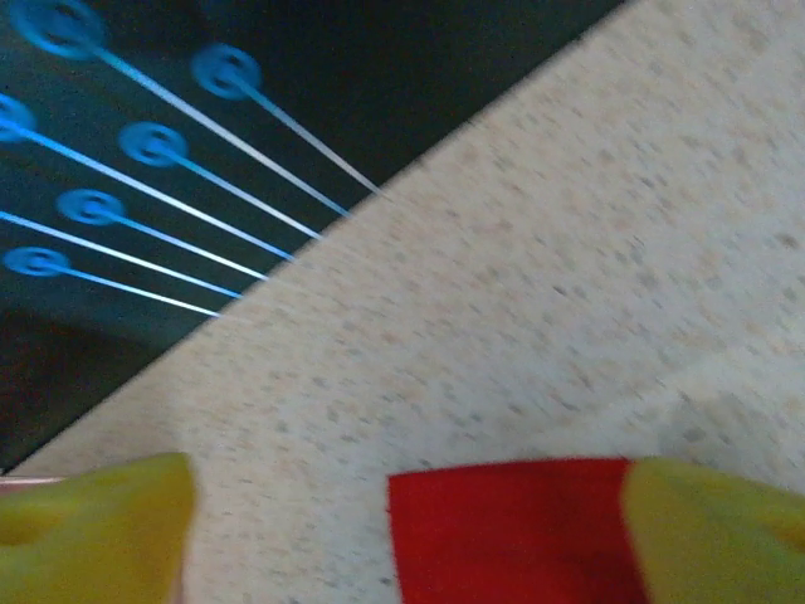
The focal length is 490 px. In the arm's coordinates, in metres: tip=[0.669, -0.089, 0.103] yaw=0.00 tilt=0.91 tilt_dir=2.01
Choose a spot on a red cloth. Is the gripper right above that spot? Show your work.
Red cloth: at (532, 531)
Spot straight below the gripper: (530, 473)
Offset right in the picture: about 0.000 m
Offset up in the picture: about -0.018 m
Picture right, in the arm's axes = (cos(yaw), sin(yaw)) = (cos(0.00), sin(0.00)) = (1.000, 0.000)
Picture up, in the arm's axes = (-sin(yaw), cos(yaw)) = (0.000, 1.000)
Move = offset right * picture right + offset up * picture up = 0.000 * (1.000, 0.000) + (-0.018) * (0.000, 1.000) = (0.000, -0.018) m
Goal = tip + move = (0.669, -0.089) + (0.000, -0.018) = (0.669, -0.107) m
Length of the move = sqrt(0.000^2 + (-0.018)^2) = 0.018 m
Lined up (within 0.02 m)? 0.018 < 0.02, so yes
